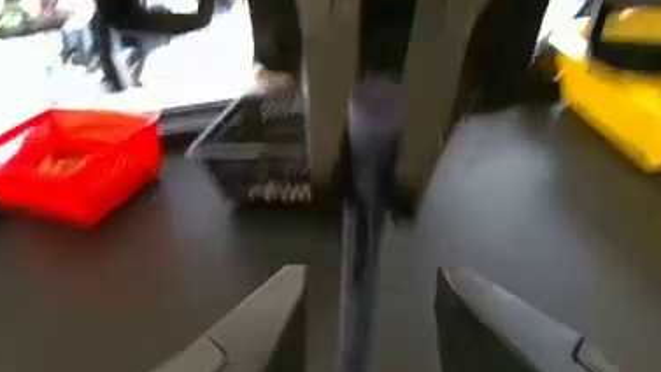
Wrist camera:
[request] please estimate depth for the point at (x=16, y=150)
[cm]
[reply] 52.2 centimetres.
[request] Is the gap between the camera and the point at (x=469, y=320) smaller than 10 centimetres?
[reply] Yes.
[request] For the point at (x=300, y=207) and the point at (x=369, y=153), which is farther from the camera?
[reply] The point at (x=300, y=207).
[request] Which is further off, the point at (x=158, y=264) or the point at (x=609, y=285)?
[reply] The point at (x=158, y=264).
